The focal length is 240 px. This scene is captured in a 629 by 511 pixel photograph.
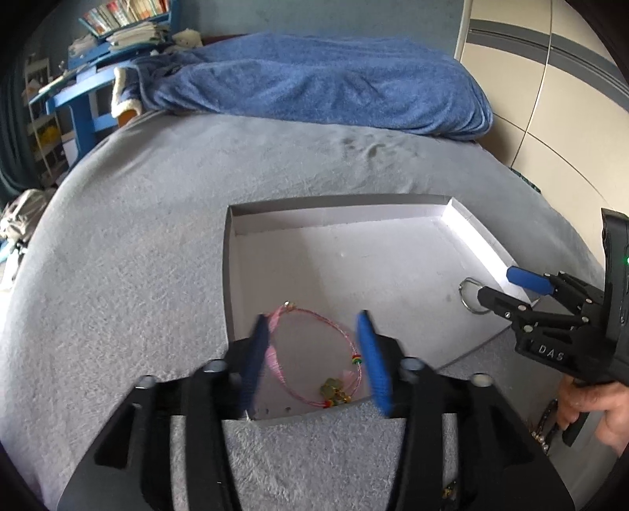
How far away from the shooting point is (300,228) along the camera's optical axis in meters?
0.256

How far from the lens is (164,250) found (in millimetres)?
214

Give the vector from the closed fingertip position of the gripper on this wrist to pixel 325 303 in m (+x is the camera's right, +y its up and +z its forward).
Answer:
(0.009, -0.001, 0.065)

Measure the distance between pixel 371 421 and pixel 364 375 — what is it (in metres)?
0.035

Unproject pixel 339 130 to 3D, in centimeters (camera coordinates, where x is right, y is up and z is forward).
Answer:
(6.6, 34.9, 58.6)

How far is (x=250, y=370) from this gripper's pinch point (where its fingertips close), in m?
0.057

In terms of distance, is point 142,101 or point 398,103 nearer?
point 142,101

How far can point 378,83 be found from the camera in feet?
2.166

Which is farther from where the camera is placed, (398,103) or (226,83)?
(398,103)

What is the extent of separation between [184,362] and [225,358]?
9.4 centimetres

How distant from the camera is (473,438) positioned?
0.042 m

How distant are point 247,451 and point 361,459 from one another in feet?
0.236

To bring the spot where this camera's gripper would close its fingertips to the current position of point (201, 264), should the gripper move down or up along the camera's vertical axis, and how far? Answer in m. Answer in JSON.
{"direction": "up", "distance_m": 0.030}

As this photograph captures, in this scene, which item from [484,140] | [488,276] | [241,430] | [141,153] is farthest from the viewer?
[484,140]

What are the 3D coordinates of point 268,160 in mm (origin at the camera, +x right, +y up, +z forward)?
(-75, 164, 370)

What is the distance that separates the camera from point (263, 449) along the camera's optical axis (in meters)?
0.113

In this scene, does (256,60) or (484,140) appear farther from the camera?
(484,140)

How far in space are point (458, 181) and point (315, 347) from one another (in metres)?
0.475

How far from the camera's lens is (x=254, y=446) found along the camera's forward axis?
4.48 inches

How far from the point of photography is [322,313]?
18.8 cm

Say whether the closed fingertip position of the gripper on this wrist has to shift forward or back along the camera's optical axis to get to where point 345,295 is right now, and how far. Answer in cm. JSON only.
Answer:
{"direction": "forward", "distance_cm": 7.2}

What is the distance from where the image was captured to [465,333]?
0.183m

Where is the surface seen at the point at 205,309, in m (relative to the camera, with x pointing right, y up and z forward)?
(-0.088, -0.040, 0.177)

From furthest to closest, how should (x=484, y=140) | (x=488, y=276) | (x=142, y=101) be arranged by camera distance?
(x=484, y=140), (x=142, y=101), (x=488, y=276)

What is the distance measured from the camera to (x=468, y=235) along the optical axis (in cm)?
27.5

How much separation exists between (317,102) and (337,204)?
56.7 cm

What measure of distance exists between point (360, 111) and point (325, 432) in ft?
2.611
